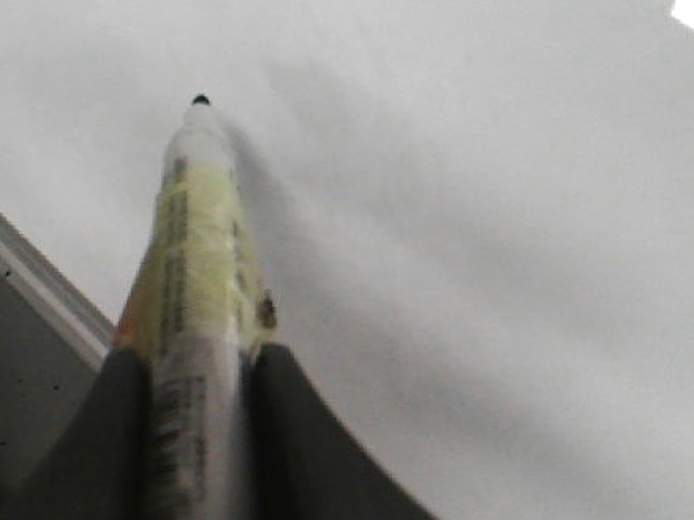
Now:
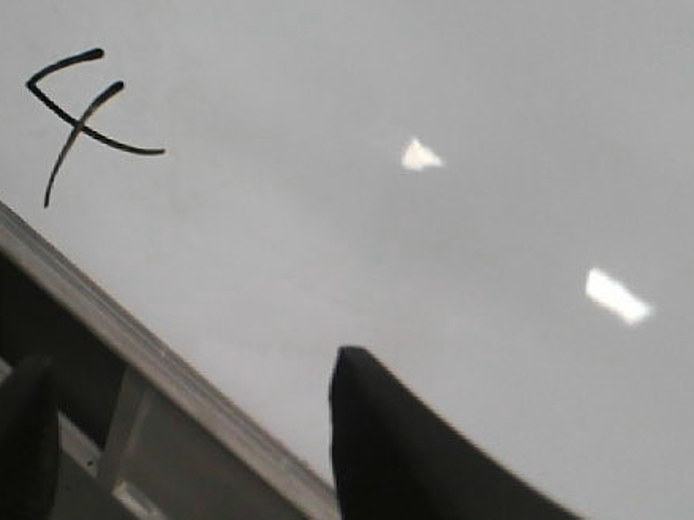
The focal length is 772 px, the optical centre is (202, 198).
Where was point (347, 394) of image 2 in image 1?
on the gripper
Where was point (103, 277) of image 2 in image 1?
hidden
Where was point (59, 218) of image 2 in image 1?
hidden
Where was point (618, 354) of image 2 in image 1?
out of view
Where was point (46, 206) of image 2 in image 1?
hidden
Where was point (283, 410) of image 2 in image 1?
out of view
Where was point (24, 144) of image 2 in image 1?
hidden
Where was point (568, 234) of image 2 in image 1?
out of view
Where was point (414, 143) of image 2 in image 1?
out of view
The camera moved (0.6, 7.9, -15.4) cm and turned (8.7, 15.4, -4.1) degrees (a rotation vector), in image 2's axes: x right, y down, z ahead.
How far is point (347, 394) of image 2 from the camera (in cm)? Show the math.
Same point in image 1: it moves with the camera, so can't triangulate
Estimated depth ≈ 10.5 cm
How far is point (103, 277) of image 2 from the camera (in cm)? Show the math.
Same point in image 1: hidden, so can't triangulate
Estimated depth ≈ 37.4 cm
